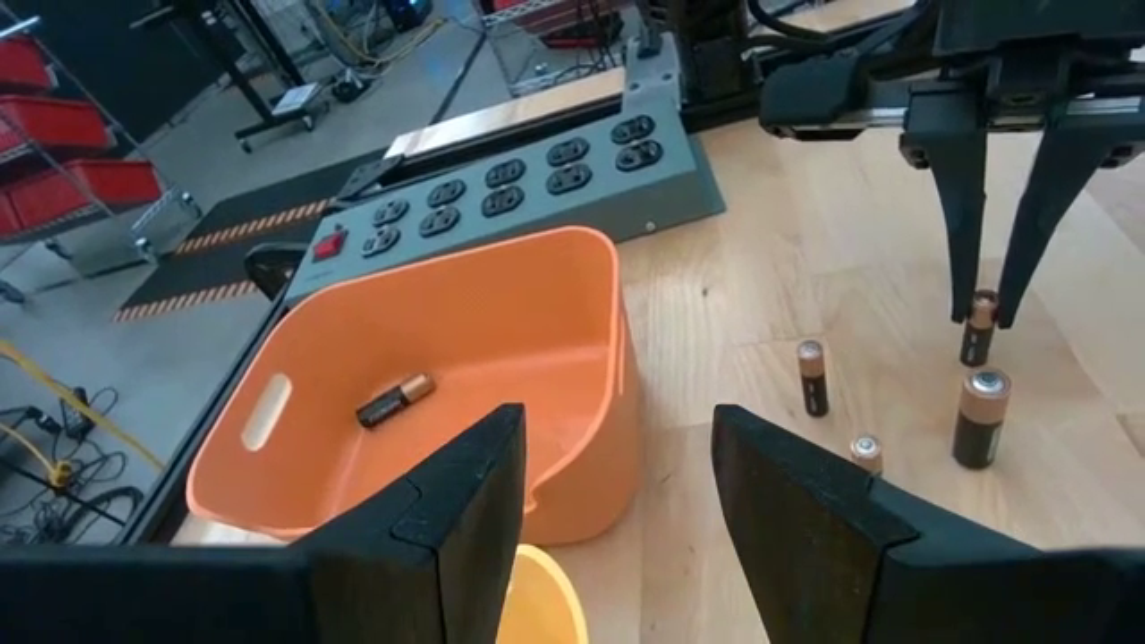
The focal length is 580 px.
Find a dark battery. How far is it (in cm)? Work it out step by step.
Pixel: (415, 387)
Opposite edges: (358, 421), (431, 378)
Size in pixels = sqrt((431 - 358)^2 + (421 - 378)^2) = 85 px
Actual size ≈ 5.0 cm
Depth = focal length * actual size / size in pixels = 580 * 5.0 / 85 = 34.1 cm
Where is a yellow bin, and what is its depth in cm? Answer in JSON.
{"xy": [530, 605], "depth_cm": 19.5}
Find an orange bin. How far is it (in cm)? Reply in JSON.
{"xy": [498, 319], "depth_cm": 33.4}
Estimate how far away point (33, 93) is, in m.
2.876
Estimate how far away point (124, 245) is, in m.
3.334
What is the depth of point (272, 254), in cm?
51.5
